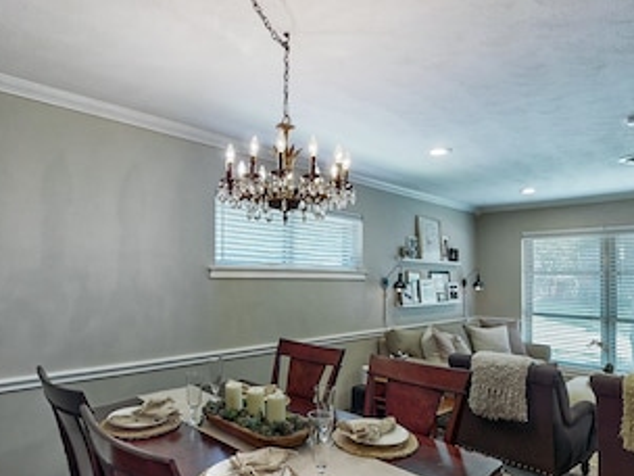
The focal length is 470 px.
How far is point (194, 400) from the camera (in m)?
2.219
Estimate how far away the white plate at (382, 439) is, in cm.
183.4
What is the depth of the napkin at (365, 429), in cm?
188.6
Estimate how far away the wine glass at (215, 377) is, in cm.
240.0
